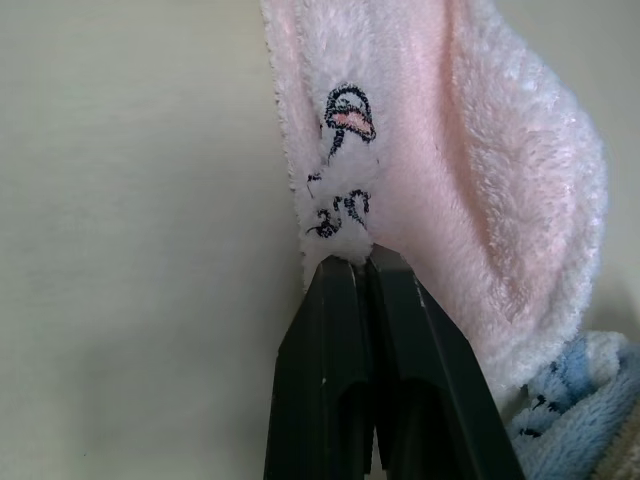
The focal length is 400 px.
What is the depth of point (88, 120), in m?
0.092
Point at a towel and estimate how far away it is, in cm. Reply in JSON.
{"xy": [438, 147], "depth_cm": 11.0}
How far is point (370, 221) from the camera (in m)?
0.099
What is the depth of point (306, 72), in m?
0.100
